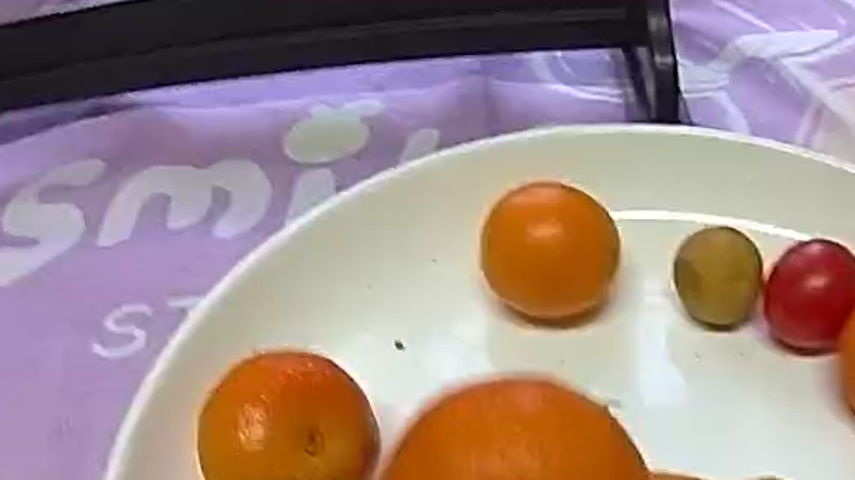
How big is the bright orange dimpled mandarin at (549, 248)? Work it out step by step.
Actual size ~ 3.8 cm
Edge pixels: (549, 182), (549, 321)
Apparent size = 321 - 182 = 139 px
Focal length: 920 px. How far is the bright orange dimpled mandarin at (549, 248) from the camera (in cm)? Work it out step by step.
Depth = focal length * actual size / apparent size = 920 * 3.8 / 139 = 25.2 cm
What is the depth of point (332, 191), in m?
0.311
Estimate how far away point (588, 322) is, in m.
0.260
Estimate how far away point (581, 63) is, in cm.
35.5
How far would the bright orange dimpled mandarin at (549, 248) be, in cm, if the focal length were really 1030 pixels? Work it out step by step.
Depth = focal length * actual size / apparent size = 1030 * 3.8 / 139 = 28.2 cm
